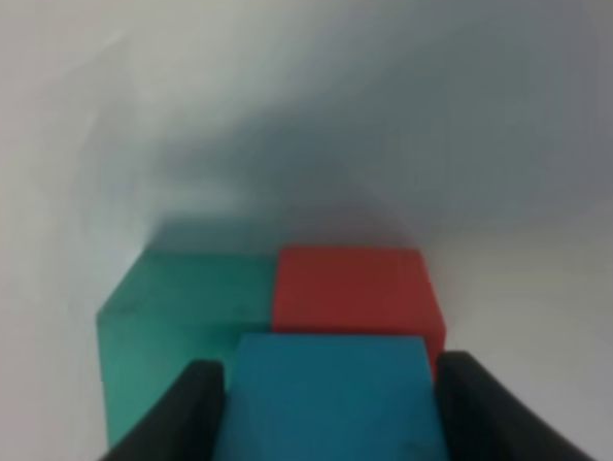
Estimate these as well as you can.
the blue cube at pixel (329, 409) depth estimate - 120 mm
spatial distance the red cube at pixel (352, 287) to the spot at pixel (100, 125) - 79 mm
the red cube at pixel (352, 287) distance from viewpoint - 157 mm
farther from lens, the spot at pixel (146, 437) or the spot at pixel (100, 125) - The spot at pixel (100, 125)
